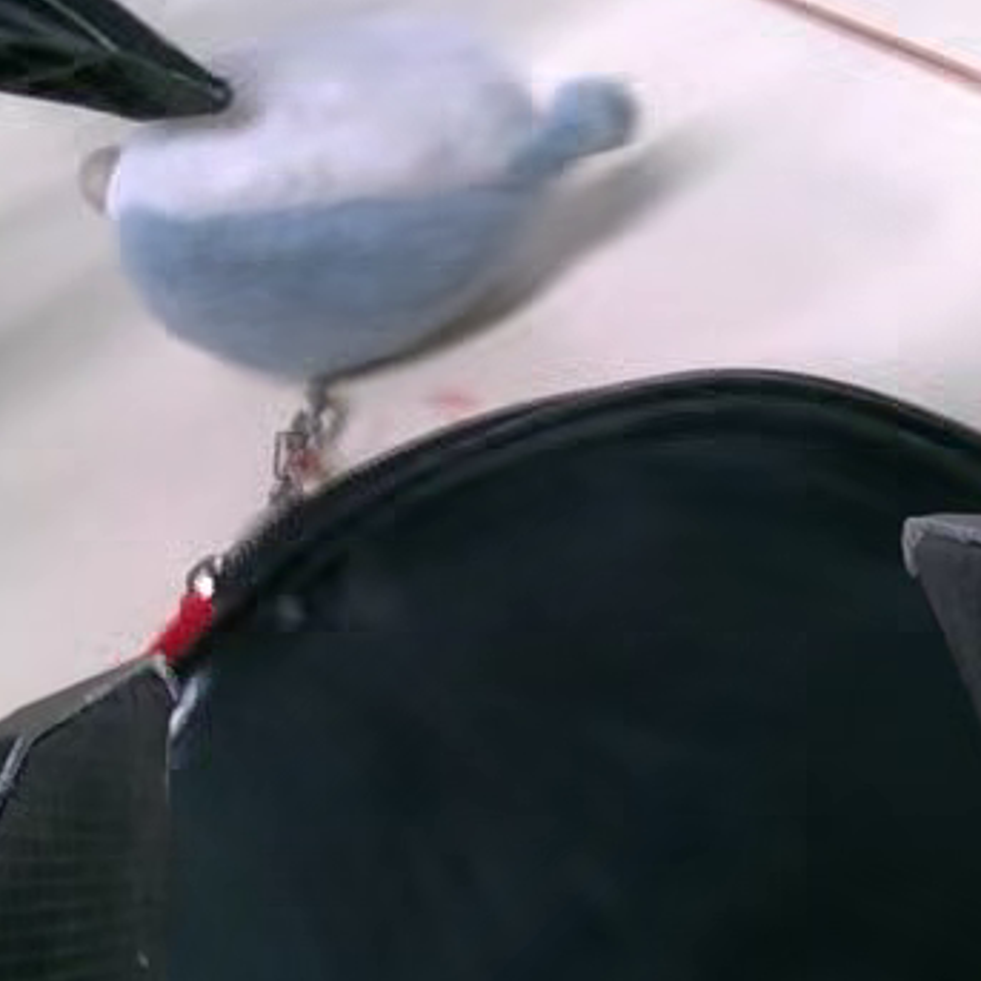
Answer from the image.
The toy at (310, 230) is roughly 0.09 m across.
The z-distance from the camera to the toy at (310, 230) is 0.22 m.
